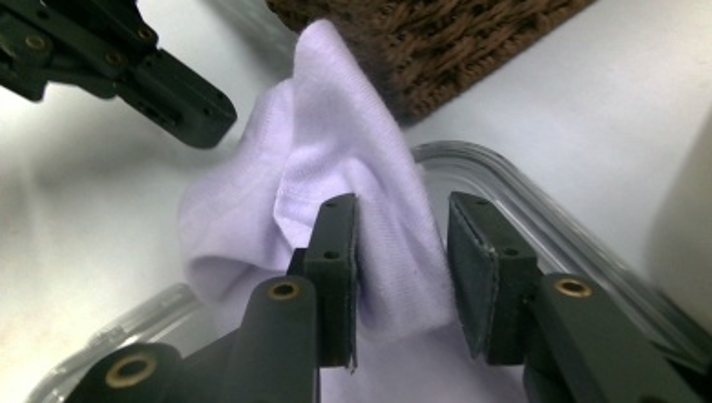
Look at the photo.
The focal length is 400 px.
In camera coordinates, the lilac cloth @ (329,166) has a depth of 4.7 in.
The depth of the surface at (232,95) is 8.6 in.
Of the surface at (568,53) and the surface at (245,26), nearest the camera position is the surface at (568,53).
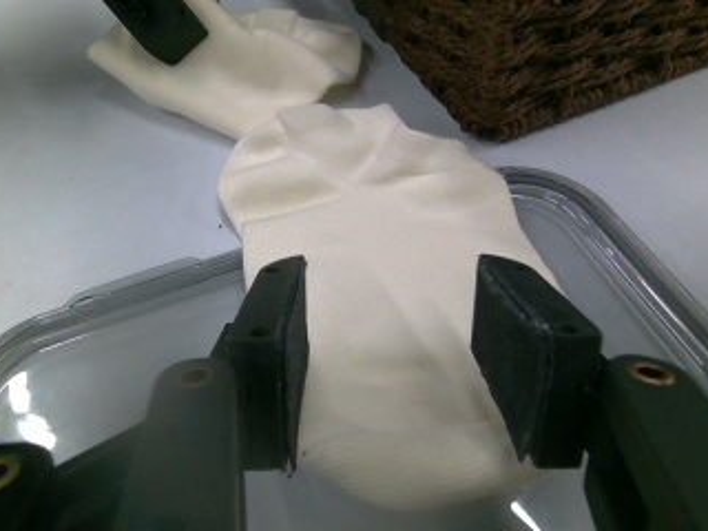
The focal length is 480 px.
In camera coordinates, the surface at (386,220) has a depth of 5.5 in.
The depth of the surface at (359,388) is 3.9 in.
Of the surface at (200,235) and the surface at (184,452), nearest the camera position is the surface at (184,452).
